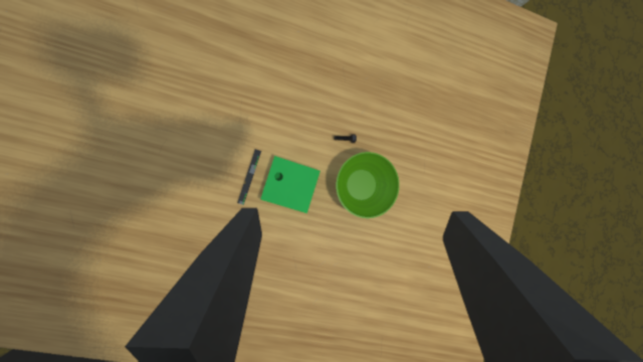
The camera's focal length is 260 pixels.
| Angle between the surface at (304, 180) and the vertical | 90 degrees |
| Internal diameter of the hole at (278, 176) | 1.2 cm |
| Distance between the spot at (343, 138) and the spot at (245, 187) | 15.9 cm |
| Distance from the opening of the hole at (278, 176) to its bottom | 1.3 cm |
